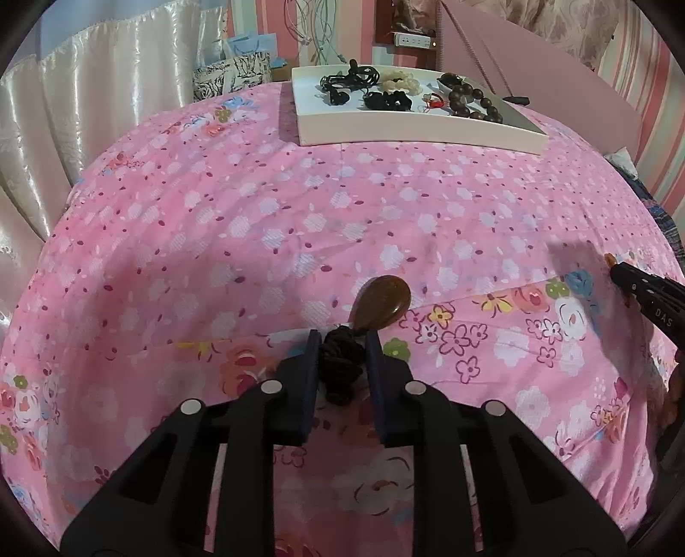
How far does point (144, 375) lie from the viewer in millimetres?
106

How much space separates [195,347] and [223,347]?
0.055ft

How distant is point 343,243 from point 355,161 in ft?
0.31

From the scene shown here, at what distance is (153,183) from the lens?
0.627 feet

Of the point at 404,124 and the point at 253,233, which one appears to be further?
the point at 404,124

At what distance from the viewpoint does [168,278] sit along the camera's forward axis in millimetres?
142

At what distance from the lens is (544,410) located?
97 millimetres

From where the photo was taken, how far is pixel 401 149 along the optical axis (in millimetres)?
230

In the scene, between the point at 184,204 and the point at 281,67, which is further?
the point at 281,67

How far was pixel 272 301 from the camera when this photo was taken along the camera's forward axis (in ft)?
0.45

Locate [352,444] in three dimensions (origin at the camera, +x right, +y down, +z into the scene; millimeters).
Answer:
(4, 74, 97)

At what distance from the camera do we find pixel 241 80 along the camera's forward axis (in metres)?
0.50

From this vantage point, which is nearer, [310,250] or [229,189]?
[310,250]

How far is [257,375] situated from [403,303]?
8.0 cm

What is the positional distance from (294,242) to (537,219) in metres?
0.20

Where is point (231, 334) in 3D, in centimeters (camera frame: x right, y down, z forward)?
(-5.6, 3.1, 12.5)

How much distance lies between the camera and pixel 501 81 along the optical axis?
72.8 centimetres
